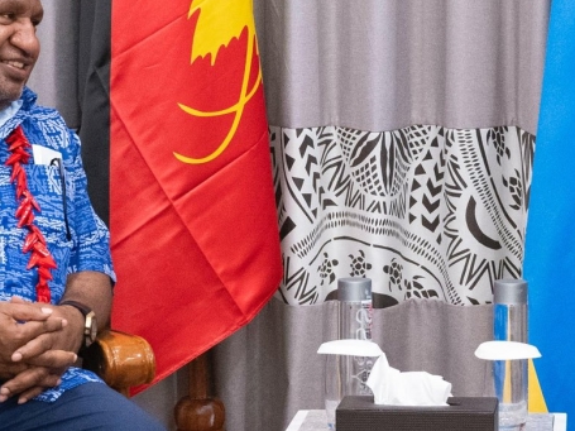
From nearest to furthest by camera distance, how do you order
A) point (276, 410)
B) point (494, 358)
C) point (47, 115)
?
point (494, 358)
point (47, 115)
point (276, 410)

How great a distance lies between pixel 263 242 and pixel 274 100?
0.36 metres

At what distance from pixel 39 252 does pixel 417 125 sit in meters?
0.87

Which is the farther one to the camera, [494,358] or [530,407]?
[530,407]

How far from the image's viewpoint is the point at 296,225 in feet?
9.64

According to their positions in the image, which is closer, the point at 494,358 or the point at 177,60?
the point at 494,358

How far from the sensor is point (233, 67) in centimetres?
272

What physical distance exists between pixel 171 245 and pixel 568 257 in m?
0.73

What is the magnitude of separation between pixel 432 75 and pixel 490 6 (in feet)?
0.59

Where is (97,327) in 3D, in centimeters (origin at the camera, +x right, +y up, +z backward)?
(-30, -18, -239)

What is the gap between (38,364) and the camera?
2.24m

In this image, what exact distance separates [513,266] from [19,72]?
1079 mm

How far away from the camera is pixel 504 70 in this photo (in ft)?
9.48

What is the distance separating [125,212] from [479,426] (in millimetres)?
927

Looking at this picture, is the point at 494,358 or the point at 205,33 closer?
the point at 494,358

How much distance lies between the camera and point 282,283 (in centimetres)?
298

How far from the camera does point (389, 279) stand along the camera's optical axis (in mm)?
2936

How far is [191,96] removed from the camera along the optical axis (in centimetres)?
269

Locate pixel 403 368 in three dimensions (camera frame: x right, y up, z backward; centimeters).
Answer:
(24, -32, -298)

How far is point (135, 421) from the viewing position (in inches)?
87.2

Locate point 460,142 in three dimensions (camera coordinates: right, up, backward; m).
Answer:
(0.34, 0.15, -2.87)

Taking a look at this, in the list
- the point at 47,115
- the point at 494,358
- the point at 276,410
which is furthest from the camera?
the point at 276,410

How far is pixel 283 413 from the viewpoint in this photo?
3.01 m
